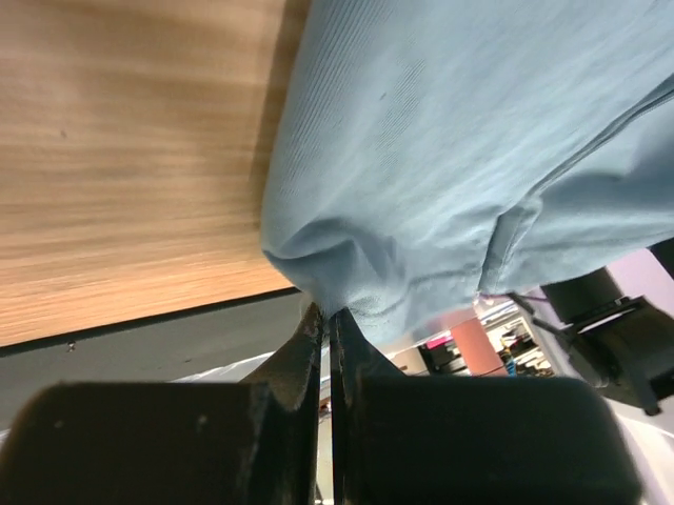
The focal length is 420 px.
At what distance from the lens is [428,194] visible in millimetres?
149

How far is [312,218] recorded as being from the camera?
125mm

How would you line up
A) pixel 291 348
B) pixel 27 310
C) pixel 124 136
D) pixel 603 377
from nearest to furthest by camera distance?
pixel 124 136
pixel 291 348
pixel 27 310
pixel 603 377

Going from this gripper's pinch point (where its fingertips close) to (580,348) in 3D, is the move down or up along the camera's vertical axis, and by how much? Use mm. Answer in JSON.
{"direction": "down", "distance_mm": 67}

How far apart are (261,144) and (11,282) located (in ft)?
0.237

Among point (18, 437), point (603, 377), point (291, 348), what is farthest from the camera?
point (603, 377)

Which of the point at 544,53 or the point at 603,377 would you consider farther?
the point at 603,377

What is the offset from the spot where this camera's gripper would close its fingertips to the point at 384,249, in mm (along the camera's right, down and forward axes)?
(22, -20, 19)

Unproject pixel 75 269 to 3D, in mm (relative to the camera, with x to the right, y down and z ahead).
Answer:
(-69, 4, 108)

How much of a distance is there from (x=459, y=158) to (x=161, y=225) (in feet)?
0.301

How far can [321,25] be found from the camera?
6.8 centimetres

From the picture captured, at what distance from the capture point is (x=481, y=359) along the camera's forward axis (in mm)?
746

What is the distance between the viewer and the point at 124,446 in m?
0.030

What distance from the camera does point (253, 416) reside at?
0.032 m

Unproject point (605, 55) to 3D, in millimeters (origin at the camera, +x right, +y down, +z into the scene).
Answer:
(73, -55, 112)

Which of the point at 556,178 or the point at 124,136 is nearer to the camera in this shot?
the point at 124,136

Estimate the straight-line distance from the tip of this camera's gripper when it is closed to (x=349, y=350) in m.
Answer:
0.056

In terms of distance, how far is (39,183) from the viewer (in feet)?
0.250

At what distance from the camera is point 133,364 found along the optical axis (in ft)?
0.642

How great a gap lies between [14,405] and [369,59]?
207mm

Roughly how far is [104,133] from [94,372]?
0.150 metres

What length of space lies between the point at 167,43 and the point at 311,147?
0.038m

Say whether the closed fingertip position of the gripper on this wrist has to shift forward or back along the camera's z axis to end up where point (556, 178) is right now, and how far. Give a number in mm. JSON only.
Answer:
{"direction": "forward", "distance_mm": 20}

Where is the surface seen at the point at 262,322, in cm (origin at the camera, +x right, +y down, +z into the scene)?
(-4.0, 3.6, 22.1)

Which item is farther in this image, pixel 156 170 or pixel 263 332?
pixel 263 332

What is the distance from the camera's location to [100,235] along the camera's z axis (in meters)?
0.099
